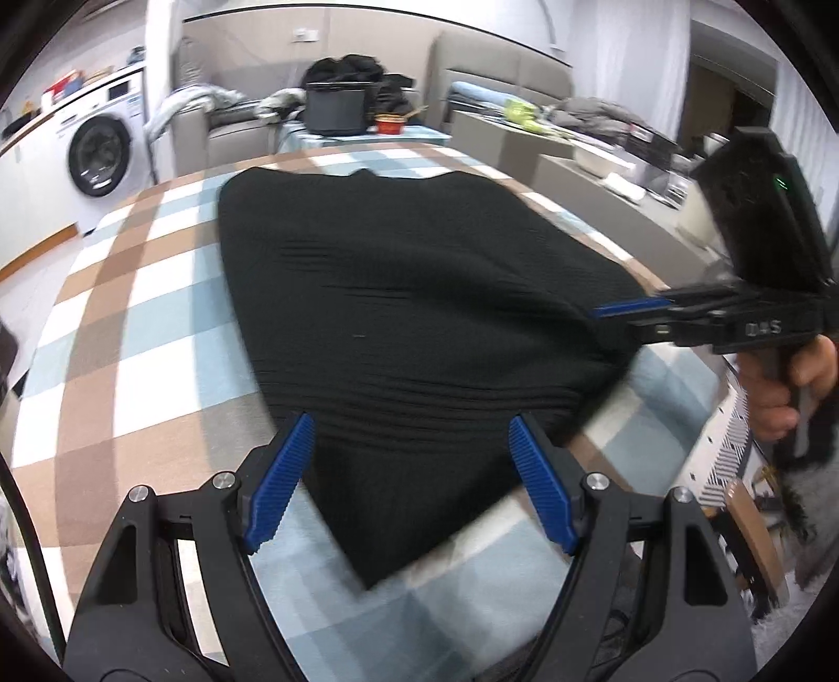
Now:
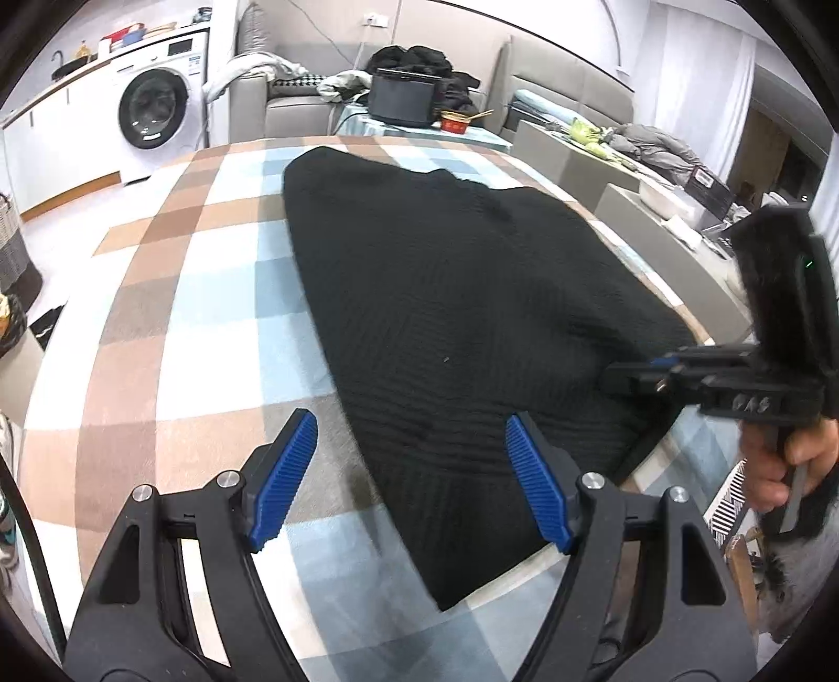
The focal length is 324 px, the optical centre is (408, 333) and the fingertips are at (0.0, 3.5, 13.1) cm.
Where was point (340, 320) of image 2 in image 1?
[269, 323]
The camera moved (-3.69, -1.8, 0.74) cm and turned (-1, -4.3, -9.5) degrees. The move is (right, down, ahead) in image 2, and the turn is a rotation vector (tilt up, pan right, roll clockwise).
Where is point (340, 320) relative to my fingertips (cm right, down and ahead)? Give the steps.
Match in image 1: (269, 323)
Lens distortion: too large to triangulate
Estimated depth ~ 20.0 cm
Right of the camera = (x - centre x) * depth / focal length = (340 - 408) * 20.0 / 324 = -4.2 cm
Down from the camera = (y - centre y) * depth / focal length = (320 - 333) * 20.0 / 324 = -0.8 cm
From the fingertips = (right, down, depth) - fingertips = (-4.2, -0.8, 20.0) - (0.0, 3.5, 13.1) = (-4.2, -4.3, 6.9) cm
Between the fingers? no
